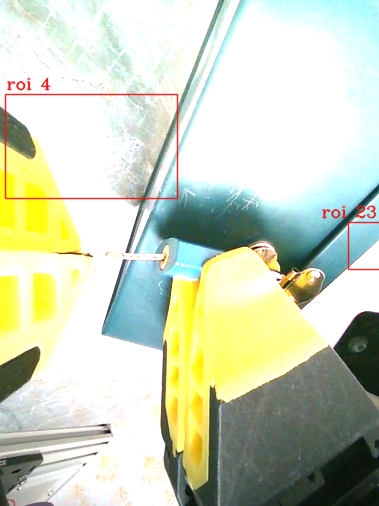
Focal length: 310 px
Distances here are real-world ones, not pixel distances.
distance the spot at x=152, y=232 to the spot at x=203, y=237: 1.8 cm
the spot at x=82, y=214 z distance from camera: 21.9 cm
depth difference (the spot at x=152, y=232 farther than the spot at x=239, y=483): 3.6 cm
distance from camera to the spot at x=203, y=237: 11.1 cm
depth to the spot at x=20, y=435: 36.9 cm
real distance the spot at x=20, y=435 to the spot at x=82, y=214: 31.6 cm
